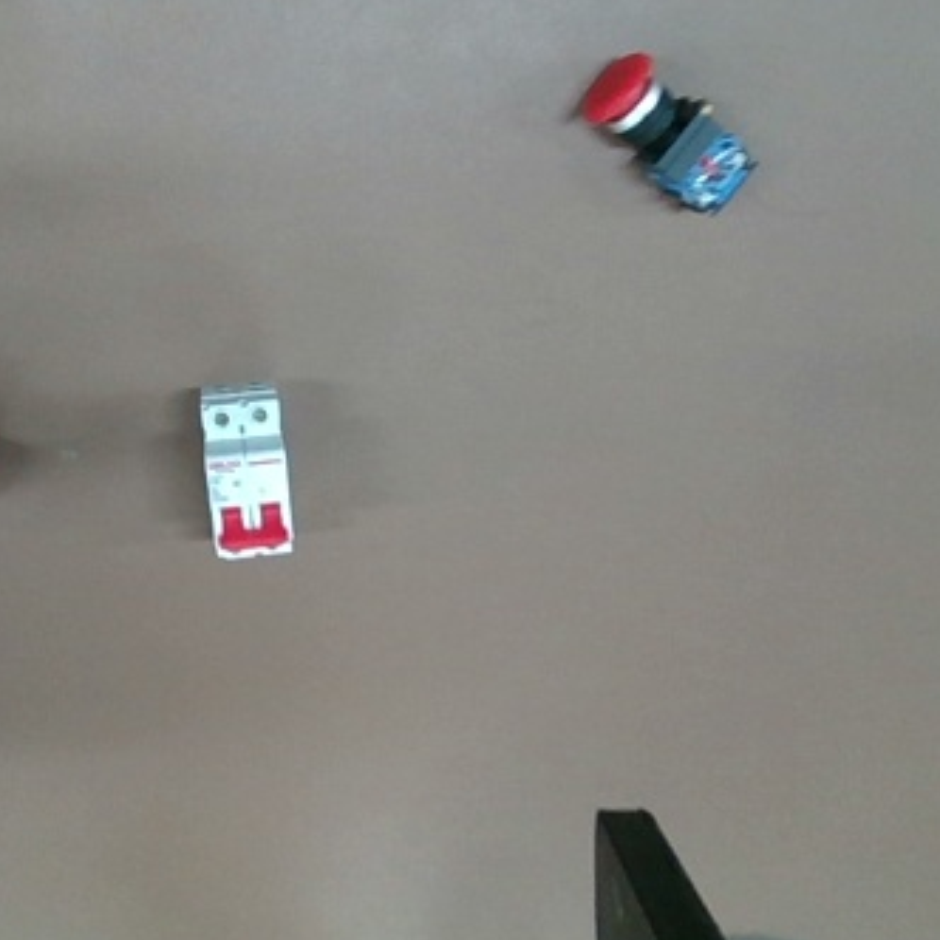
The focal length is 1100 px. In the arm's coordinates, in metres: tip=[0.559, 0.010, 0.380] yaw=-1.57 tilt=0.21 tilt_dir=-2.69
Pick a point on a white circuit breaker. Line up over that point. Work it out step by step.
White circuit breaker: at (242, 414)
Going straight down, the gripper lands at: (240, 317)
Gap right in the image ≈ -0.001 m
Gap up in the image ≈ -0.036 m
Image right, in the arm's axes = (cos(yaw), sin(yaw)) = (cos(-1.57), sin(-1.57)) = (0.001, -1.000)
Image up, in the arm's axes = (-sin(yaw), cos(yaw)) = (1.000, 0.001)
Move = gap right * image right + gap up * image up = -0.001 * (0.001, -1.000) + (-0.036) * (1.000, 0.001) = (-0.036, 0.001) m
Goal = tip + move = (0.559, 0.010) + (-0.036, 0.001) = (0.523, 0.011) m
Distance to move = sqrt((-0.036)^2 + 0.001^2) = 0.036 m
Lined up to begin with (within 0.02 m)? 0.036 >= 0.02, so no
